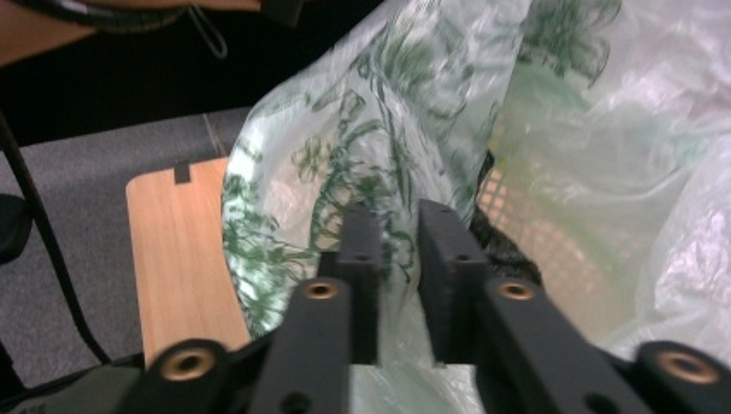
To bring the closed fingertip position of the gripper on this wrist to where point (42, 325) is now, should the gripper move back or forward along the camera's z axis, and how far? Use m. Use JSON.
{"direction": "forward", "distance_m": 0.895}

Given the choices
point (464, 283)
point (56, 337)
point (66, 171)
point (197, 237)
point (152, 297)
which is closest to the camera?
point (464, 283)

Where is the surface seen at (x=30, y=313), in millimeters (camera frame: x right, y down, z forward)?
(-924, 294, 1028)

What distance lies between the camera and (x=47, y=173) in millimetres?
1409

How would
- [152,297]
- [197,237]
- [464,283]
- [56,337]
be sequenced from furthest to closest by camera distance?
[56,337]
[197,237]
[152,297]
[464,283]

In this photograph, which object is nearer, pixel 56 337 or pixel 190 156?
pixel 56 337

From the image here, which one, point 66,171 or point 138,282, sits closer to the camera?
point 138,282

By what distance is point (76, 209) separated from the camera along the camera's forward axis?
1294 mm

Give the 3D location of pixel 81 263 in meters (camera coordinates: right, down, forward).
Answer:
(-0.871, 0.174, 1.145)

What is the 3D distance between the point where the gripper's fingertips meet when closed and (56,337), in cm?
125.5

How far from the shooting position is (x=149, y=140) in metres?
1.60

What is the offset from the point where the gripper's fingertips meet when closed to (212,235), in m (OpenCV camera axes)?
(-0.196, 0.029, 0.349)

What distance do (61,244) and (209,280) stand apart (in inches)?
43.84

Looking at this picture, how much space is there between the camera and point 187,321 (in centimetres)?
38.0

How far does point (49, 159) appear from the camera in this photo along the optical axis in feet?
4.81

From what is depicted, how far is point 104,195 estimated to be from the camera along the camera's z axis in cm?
135.2

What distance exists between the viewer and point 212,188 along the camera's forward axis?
20.44 inches

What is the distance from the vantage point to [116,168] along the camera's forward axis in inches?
57.47

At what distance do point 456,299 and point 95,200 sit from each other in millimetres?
1593

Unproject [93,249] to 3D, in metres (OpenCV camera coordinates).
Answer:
(-0.863, 0.136, 1.186)

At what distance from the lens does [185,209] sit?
1.600 ft

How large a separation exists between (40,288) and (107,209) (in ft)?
1.07

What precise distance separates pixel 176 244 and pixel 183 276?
0.168 feet

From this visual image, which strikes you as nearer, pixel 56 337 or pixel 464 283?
pixel 464 283

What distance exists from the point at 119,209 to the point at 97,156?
356 mm

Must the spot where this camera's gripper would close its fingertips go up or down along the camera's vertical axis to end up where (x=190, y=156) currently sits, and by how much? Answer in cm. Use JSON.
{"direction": "up", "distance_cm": 21.5}

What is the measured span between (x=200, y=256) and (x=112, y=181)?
48.59 inches
